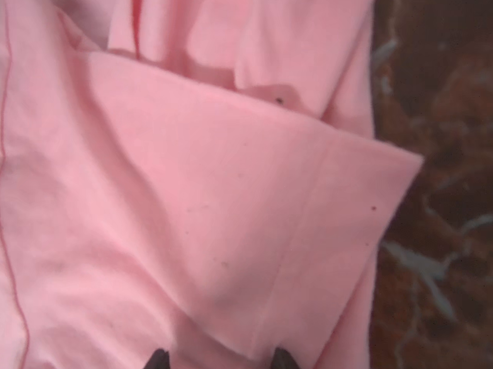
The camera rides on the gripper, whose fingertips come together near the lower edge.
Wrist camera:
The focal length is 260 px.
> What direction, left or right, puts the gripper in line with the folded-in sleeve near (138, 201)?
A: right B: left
B
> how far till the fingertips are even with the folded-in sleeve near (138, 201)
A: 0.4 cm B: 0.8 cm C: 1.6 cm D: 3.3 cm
D
